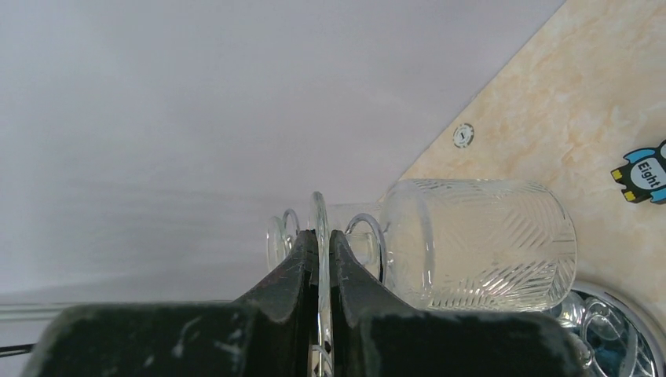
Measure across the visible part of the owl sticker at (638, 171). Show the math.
Real size: about 5.2 cm
Endpoints: (638, 149), (638, 202)
Size in the image = 202 - 149 = 53 px
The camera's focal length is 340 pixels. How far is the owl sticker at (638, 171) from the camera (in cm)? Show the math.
Distance = focal length * real size / size in the image = 340 * 5.2 / 53 = 33.4 cm
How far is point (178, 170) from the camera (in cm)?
55.6
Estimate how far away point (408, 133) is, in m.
0.589
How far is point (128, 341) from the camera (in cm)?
3.2
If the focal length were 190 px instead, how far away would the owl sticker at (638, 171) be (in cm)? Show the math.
Distance = focal length * real size / size in the image = 190 * 5.2 / 53 = 18.6 cm
